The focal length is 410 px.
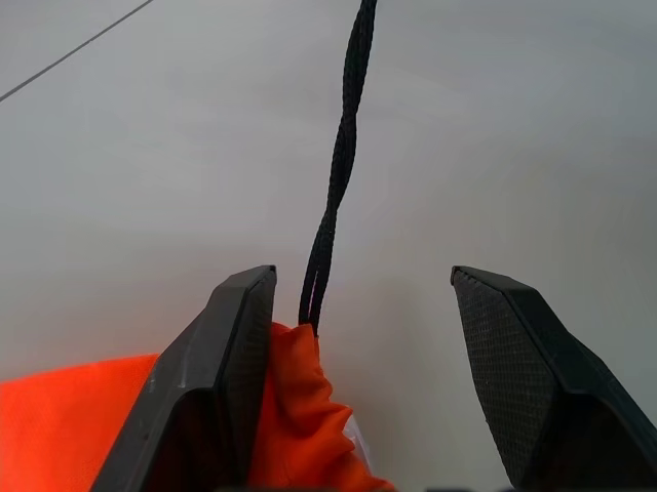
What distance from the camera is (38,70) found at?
20.5cm

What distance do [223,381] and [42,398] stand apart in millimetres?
56

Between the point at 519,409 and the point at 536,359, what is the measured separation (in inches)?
0.41

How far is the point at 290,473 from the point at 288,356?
0.076 ft

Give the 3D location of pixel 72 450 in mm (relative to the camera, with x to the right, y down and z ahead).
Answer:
(-52, 41, 82)

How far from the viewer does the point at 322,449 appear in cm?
7.9

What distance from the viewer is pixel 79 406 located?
0.087m

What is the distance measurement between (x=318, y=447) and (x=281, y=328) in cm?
2.8

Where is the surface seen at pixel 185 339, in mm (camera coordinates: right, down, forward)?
(-24, 15, 67)

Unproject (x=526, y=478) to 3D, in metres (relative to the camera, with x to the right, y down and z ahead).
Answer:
(0.033, 0.039, 0.067)

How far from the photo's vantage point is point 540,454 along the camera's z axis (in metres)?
0.064

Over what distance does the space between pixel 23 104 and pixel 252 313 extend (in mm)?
189

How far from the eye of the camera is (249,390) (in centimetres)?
7.2

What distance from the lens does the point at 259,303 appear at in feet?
0.270

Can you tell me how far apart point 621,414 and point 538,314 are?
0.74 inches

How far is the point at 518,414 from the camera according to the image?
0.225 feet

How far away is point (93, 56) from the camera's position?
0.216m

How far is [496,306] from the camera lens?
79 millimetres
